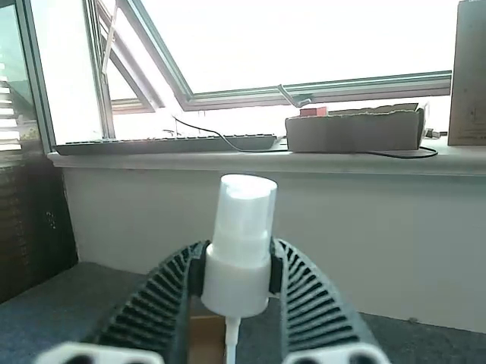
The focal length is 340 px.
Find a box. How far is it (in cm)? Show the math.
Location: (383, 128)
Edge pixels: (287, 132), (424, 126)
Apparent size = √((424 - 287)² + (132 - 126)²) = 137 px
Physical size ≈ 17.9 cm
Depth = focal length × physical size / apparent size = 340 × 17.9 / 137 = 44.4 cm
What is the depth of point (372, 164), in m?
0.460
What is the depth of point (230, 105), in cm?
123.3
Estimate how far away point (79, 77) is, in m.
0.809
